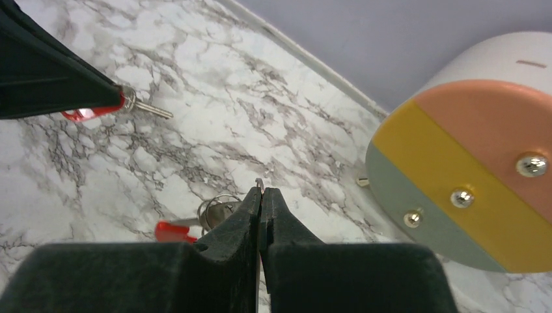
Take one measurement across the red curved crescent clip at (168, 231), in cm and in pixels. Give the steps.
True size ~ 3.8 cm
Edges: (155, 231), (188, 232)
Size in pixels = sqrt((188 - 155)**2 + (232 - 231)**2) = 33 px
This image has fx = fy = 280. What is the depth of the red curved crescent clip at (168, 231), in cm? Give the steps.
Depth = focal length * true size / size in pixels = 280 * 3.8 / 33 = 32.2 cm
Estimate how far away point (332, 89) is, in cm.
52.8
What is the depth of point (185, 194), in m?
0.361
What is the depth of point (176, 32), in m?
0.495
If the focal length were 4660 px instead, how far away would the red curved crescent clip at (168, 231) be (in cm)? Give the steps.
Depth = focal length * true size / size in pixels = 4660 * 3.8 / 33 = 536.6 cm
